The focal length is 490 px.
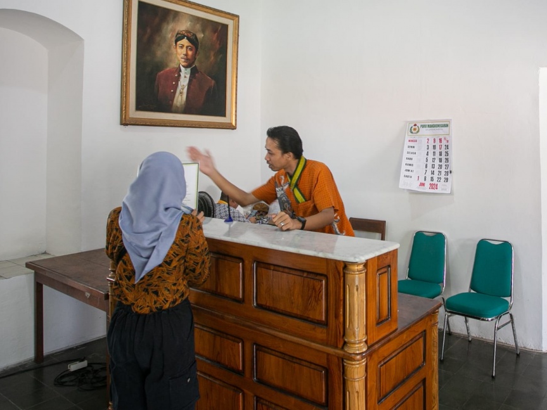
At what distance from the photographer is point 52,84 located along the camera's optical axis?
4221 millimetres

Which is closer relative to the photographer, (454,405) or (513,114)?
(454,405)

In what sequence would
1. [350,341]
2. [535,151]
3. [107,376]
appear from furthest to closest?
[535,151]
[107,376]
[350,341]

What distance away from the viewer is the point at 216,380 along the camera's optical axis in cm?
249

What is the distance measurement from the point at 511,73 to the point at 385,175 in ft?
4.33

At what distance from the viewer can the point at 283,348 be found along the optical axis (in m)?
2.16

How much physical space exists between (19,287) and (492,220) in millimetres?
3752

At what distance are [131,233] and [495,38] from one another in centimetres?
332

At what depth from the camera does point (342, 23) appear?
4.67 metres

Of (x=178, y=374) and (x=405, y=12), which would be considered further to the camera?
(x=405, y=12)

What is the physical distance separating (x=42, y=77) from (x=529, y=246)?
4.27m

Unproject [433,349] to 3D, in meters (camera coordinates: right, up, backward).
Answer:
(0.82, -0.74, -2.50)

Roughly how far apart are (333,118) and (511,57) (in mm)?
1651

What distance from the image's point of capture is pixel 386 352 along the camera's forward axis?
211 cm

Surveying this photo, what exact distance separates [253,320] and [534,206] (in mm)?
2629

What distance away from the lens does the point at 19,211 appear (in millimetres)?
4195

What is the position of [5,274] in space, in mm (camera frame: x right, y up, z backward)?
(-2071, -534, -3767)

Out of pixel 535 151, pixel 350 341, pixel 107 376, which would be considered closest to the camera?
pixel 350 341

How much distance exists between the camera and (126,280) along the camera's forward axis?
1.98m

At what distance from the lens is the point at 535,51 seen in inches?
144

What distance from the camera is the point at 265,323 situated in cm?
222

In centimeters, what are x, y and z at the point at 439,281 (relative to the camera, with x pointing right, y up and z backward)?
(139, -64, -406)
